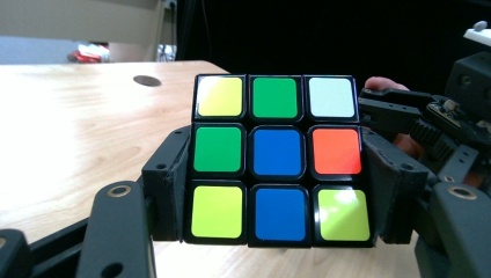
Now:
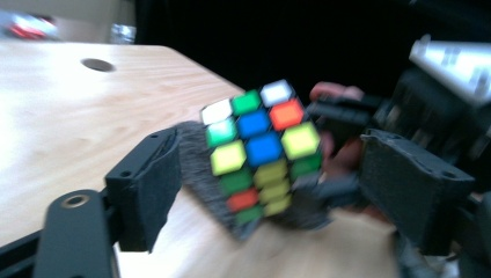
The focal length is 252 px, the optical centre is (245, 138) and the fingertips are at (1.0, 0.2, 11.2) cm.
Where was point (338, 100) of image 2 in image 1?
[385, 90]
